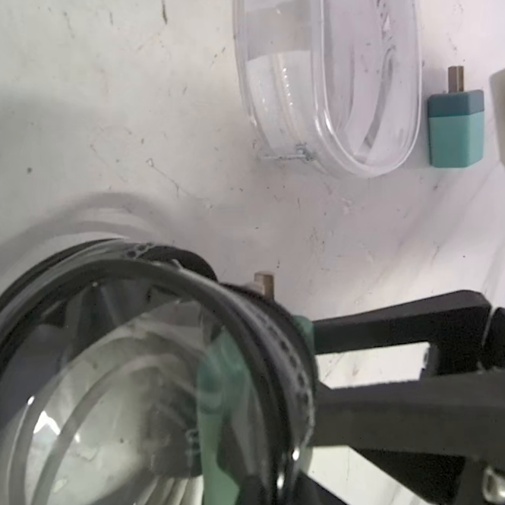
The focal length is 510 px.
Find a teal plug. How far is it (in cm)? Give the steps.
Location: (453, 109)
Opposite edges: (455, 66), (455, 167)
Apparent size = 167 − 66 = 101 px
Actual size ≈ 6.3 cm
Distance from the camera = focal length × actual size ÷ apparent size = 510 × 6.3 ÷ 101 = 31.8 cm
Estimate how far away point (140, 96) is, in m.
0.157
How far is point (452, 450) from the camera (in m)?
0.112
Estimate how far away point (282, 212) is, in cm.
21.7
